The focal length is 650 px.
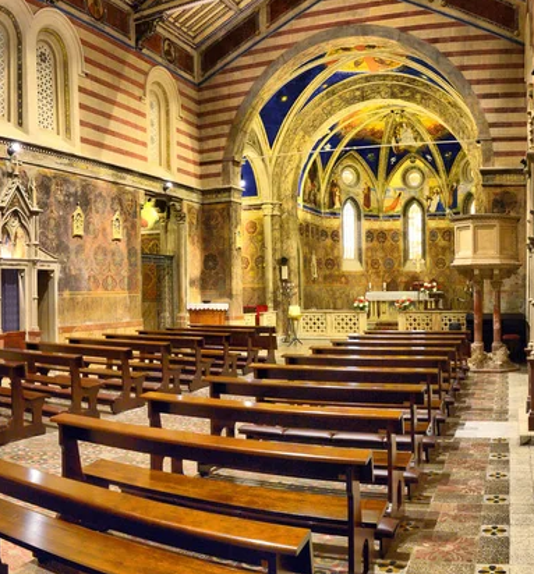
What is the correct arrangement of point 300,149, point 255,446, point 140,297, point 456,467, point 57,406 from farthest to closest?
point 300,149 → point 140,297 → point 57,406 → point 456,467 → point 255,446

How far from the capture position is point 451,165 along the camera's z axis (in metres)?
30.8

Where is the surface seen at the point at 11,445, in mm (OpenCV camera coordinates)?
(-2889, 1793, 7253)

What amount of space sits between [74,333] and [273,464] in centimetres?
1105

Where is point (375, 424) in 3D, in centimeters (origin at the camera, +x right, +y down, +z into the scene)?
(74, 94, 448)

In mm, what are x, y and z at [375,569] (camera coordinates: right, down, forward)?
(676, 1759, 4085)

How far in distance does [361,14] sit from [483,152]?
5172 millimetres

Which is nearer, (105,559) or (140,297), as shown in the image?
(105,559)

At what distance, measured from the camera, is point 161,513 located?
290 cm

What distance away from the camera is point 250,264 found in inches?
964

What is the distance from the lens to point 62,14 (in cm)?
1409

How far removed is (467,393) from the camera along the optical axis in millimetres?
10801

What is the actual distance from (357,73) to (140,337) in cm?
1547

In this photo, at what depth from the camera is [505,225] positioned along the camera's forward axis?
13.0 meters

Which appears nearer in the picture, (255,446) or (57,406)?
(255,446)

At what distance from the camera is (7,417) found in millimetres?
8705

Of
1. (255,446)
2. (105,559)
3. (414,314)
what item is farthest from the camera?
(414,314)

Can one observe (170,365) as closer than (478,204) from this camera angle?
Yes

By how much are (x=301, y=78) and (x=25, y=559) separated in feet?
67.0

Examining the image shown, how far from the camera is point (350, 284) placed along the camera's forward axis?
103 feet

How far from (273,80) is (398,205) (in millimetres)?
14613

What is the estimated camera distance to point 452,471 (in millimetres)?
6218

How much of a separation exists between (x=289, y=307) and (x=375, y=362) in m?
14.8
